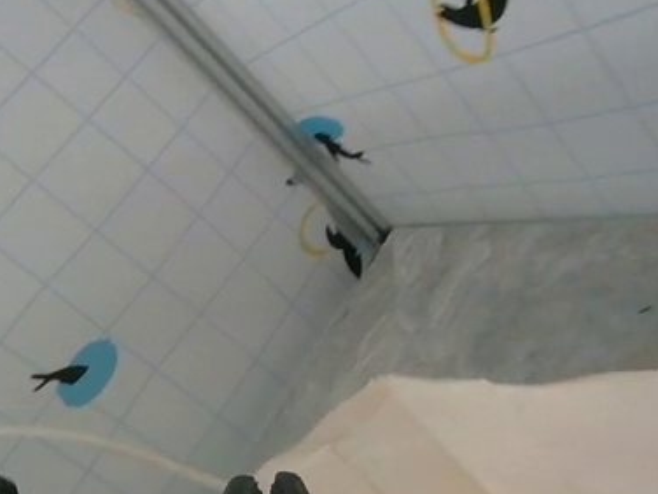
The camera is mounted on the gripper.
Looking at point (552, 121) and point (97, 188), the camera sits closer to point (552, 121).
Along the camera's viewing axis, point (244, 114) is 33.2in out.
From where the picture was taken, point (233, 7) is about 29.0in away.
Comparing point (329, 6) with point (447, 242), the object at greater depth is point (447, 242).
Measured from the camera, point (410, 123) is 29.3in away.
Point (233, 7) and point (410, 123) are 8.9in apart.
